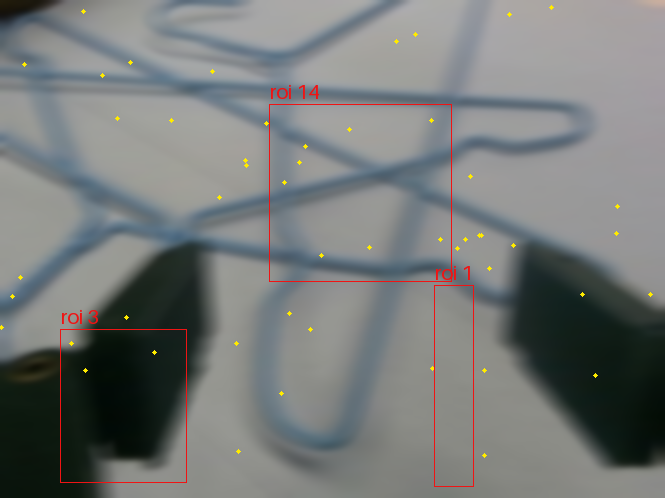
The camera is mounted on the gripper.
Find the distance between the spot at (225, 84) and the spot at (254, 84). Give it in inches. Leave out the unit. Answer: 0.7
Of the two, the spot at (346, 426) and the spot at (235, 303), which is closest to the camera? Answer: spot at (346, 426)
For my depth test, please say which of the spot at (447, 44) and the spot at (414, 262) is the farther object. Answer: spot at (447, 44)
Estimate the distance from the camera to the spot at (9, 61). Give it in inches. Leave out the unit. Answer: 11.0
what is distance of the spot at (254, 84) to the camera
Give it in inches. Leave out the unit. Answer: 10.3
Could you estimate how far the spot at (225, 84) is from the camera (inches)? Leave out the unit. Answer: 10.3
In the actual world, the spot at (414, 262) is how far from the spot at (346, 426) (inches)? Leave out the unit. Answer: 2.9
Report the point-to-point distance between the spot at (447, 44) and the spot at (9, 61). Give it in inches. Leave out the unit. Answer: 11.1
